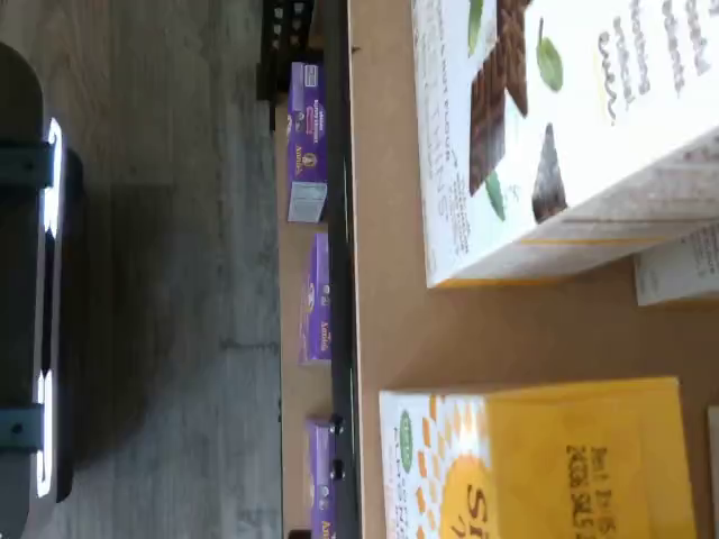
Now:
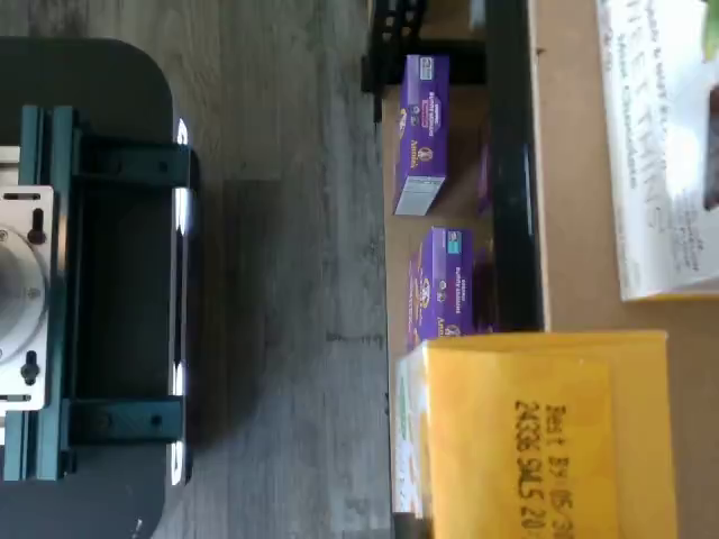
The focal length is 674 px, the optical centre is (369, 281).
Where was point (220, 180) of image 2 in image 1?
[108, 184]
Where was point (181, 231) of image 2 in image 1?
[52, 234]
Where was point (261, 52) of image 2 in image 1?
[153, 56]
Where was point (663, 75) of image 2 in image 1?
[446, 71]
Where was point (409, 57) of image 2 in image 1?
[294, 64]
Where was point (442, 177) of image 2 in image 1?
[325, 183]
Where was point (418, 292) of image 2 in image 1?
[305, 297]
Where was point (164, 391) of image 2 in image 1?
[28, 399]
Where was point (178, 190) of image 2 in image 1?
[45, 190]
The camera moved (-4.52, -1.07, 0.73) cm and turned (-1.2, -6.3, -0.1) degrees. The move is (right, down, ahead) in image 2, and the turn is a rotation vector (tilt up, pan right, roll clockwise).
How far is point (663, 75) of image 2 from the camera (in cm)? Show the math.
Same point in image 1: (446, 71)
Lens distortion: small
With the camera's turn undone = (446, 71) rotated by (1.2, 6.3, 0.1) degrees = (524, 51)
Parallax in x = 524 - 663 = -139 px
Pixels from centre = 524 - 369 = 155 px
Depth = (focal length * move right - pixels from centre * move ahead) / parallax = (674 * (-4.52) - 155 * 0.73) / (-139) = (-3046.48 - 113.15) / (-139) = -3159.63 / (-139) = 22.7 cm
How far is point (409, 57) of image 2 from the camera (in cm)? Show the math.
Same point in image 1: (294, 64)
Lens distortion: small
With the camera's turn undone = (294, 64) rotated by (1.2, 6.3, 0.1) degrees = (369, 50)
Parallax in x = 369 - 409 = -40 px
Pixels from centre = 369 - 369 = 0 px
Depth = (focal length * move right - pixels from centre * move ahead) / parallax = (674 * (-4.52) - 0 * 0.73) / (-40) = (-3046.48 - 0) / (-40) = -3046.48 / (-40) = 76.2 cm
